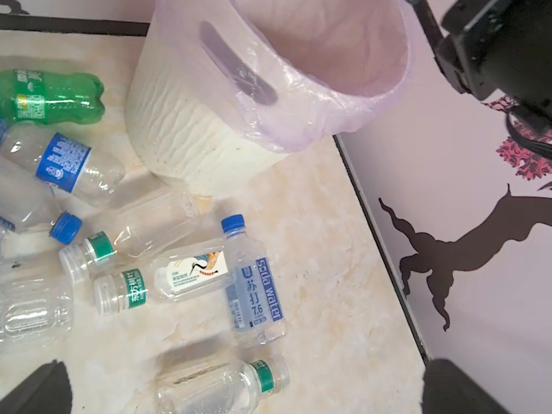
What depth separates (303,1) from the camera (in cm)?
49.8

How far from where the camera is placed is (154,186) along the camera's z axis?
0.514m

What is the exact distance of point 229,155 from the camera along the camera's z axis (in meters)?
0.422

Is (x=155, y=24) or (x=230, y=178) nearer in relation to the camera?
(x=155, y=24)

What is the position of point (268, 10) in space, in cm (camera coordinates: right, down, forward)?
(-1.2, -26.3, 51.9)

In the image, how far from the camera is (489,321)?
691mm

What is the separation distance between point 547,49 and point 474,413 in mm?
162

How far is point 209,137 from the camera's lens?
398 millimetres

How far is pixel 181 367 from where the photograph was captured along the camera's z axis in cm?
47.3

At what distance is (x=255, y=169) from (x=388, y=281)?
381 millimetres

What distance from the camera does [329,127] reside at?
343 mm

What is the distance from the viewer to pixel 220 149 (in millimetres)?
412

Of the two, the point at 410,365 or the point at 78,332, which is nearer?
the point at 78,332

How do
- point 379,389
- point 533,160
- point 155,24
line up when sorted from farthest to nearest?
1. point 379,389
2. point 533,160
3. point 155,24

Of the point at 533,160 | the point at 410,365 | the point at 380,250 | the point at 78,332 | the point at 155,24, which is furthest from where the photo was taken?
the point at 380,250

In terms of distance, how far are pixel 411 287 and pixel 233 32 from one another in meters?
0.650

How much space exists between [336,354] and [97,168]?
0.432m

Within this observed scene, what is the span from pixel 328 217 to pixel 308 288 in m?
0.134

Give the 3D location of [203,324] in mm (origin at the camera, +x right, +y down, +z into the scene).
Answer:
(-97, 142, 502)

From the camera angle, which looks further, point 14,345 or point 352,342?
point 352,342

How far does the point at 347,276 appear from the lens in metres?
0.673

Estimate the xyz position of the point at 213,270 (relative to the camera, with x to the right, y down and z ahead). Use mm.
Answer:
(-79, 70, 464)

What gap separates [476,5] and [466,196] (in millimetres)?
556
